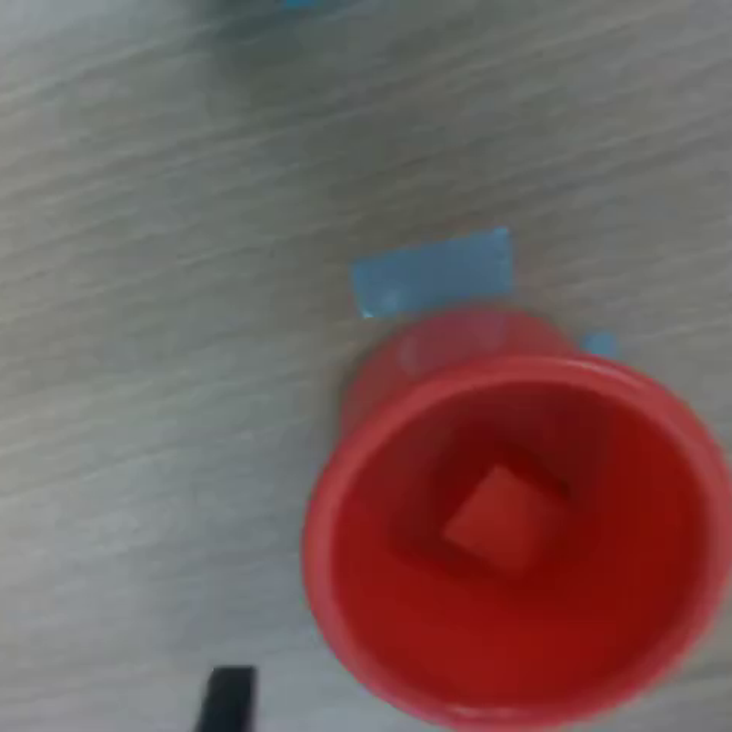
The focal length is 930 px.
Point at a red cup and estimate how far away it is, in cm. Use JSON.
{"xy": [522, 529], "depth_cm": 26.1}
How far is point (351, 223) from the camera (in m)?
0.26
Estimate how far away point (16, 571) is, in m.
0.29
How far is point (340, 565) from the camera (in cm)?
21.7
